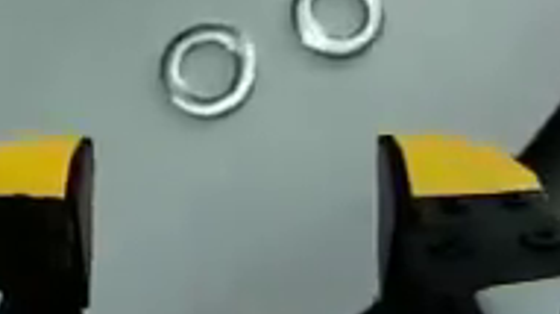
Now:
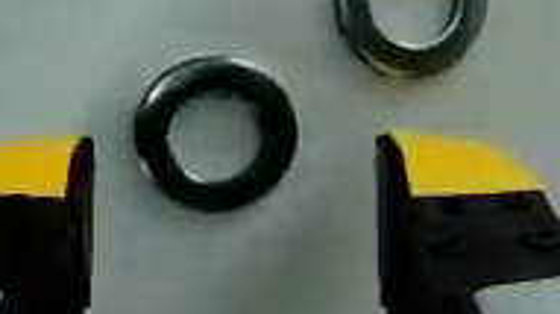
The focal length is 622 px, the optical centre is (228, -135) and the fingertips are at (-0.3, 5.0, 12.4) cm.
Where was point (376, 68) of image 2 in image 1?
[313, 57]
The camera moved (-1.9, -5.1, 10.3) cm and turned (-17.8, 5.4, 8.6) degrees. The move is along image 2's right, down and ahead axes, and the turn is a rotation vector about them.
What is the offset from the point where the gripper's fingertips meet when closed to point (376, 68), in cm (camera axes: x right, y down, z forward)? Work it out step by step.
In image 1: (313, 57)
Lens distortion: large, but it mostly cancels out here
Corrected for the turn = (313, 57) rotated by (17.8, -5.4, -8.6) degrees = (263, -152)
Parallax in y = -152 − 68 = -220 px
Pixels from centre = -152 − (-135) = -17 px
Depth = (focal length × move down − pixels from centre × move ahead) ÷ parallax = (622 × (-5.1) − (-17) × 10.3) ÷ (-220) = (-3172.2 − (-175.1)) ÷ (-220) = -2997.1 ÷ (-220) = 13.6 cm
Right of the camera ≈ 3.4 cm
Down from the camera ≈ 4.7 cm
From the fingertips = (right, down, depth) − fingertips = (3.4, 4.7, 13.6) − (-0.3, 5.0, 12.4) = (3.7, -0.3, 1.2) cm
Between the fingers? maybe
